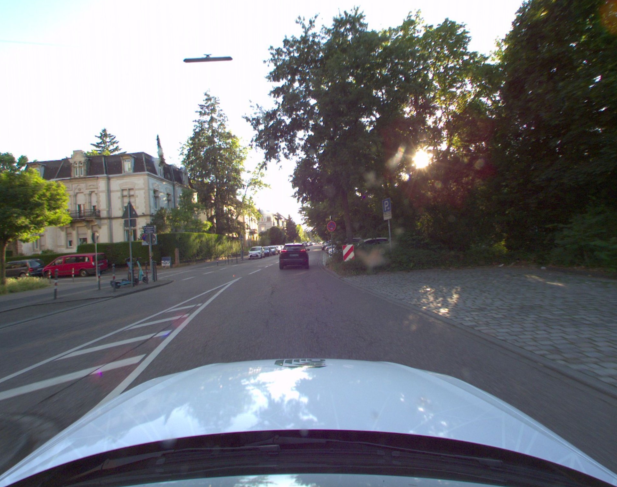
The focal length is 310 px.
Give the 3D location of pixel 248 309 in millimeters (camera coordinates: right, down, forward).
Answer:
(-1445, 1547, 7315)

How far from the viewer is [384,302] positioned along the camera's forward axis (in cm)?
794

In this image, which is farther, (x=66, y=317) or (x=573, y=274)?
(x=573, y=274)

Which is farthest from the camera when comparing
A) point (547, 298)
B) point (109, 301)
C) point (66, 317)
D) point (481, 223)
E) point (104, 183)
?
point (104, 183)

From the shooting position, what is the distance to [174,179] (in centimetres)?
4110

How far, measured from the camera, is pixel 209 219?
46290 millimetres

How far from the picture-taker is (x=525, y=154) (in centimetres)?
1225

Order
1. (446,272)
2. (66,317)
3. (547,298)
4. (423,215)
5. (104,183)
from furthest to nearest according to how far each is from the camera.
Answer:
1. (104,183)
2. (423,215)
3. (446,272)
4. (66,317)
5. (547,298)

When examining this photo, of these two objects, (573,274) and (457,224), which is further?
(457,224)

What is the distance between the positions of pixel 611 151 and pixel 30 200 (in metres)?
22.2

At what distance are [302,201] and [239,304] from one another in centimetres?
933

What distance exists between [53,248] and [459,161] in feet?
137

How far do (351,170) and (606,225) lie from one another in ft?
29.0

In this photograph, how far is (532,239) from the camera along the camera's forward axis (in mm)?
14190

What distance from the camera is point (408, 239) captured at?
574 inches

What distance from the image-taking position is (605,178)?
10544 millimetres

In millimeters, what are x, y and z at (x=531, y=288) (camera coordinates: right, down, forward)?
(5829, 1168, 8425)

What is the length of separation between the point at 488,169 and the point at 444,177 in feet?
6.54

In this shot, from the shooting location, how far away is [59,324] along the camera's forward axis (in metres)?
6.73

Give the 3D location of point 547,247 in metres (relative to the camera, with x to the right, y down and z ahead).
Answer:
(9.80, 0.14, 13.25)

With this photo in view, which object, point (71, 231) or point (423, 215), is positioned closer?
point (423, 215)

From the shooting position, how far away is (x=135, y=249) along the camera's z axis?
91.3ft

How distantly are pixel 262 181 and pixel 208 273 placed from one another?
34.6 metres
